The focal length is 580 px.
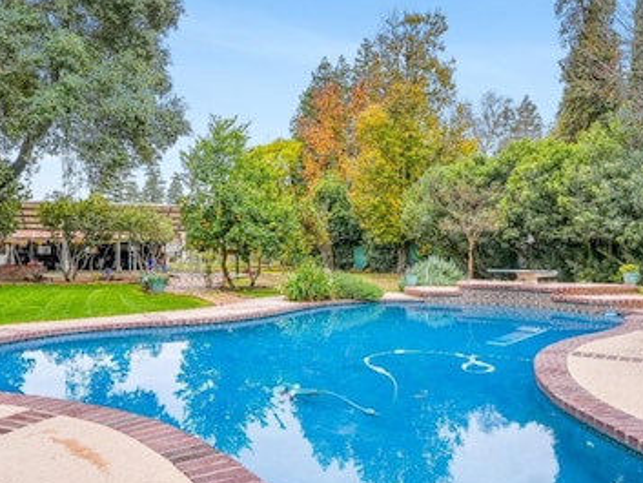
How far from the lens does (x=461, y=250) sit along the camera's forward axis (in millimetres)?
24671

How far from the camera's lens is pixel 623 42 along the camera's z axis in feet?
48.7

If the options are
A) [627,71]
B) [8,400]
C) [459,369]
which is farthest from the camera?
[627,71]

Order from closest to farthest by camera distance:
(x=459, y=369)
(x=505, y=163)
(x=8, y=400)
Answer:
1. (x=8, y=400)
2. (x=459, y=369)
3. (x=505, y=163)

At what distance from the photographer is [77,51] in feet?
55.9

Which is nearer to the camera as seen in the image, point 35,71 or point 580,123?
point 35,71

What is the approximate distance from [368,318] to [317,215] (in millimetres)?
10438

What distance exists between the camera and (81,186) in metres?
20.1

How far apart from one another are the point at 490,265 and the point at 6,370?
19994 millimetres

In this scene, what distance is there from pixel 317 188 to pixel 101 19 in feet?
50.3

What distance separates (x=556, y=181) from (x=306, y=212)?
30.0 ft

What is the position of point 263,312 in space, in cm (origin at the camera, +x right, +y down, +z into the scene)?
(-143, 172, 1405)

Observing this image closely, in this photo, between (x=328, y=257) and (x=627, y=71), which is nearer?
(x=627, y=71)

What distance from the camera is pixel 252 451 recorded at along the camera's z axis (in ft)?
18.1

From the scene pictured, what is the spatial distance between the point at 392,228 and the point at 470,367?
60.3ft

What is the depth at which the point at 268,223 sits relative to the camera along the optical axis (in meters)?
19.0

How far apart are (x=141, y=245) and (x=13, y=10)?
16.0 meters

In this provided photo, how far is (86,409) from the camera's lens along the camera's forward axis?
5.50 meters

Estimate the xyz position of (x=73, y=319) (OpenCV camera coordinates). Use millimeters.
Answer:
(-5142, 1620, 11790)

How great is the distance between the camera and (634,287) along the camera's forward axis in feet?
57.3

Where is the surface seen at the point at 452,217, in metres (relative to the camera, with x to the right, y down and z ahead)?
(5.06, -0.93, 23.06)

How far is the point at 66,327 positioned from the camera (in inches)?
426

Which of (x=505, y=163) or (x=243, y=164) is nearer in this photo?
(x=243, y=164)
